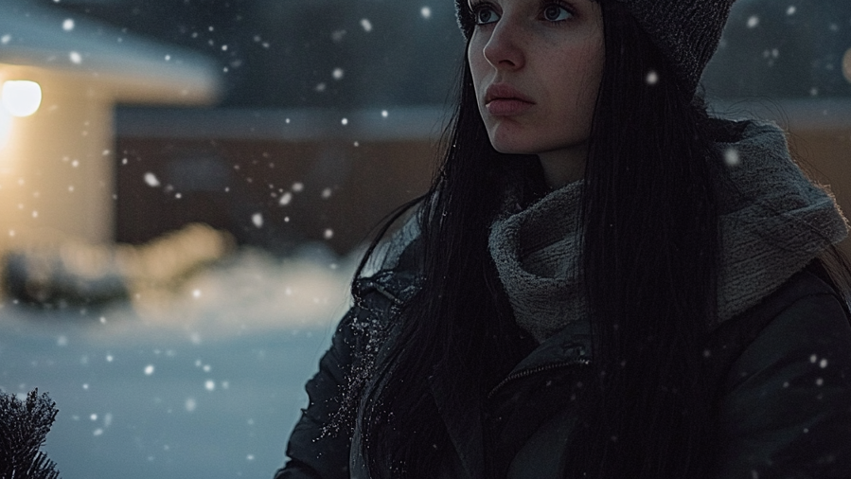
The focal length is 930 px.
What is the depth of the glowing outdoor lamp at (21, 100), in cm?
561.3
